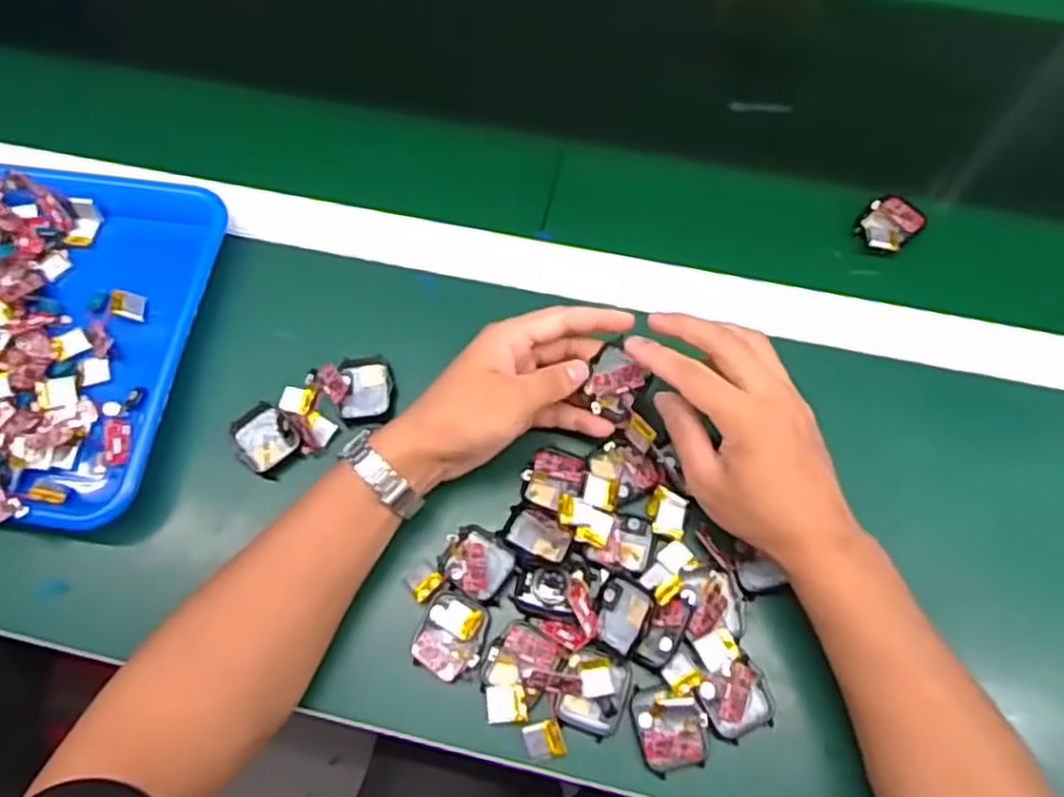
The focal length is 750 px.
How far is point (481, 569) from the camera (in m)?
0.455
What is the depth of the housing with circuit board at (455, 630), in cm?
44.6
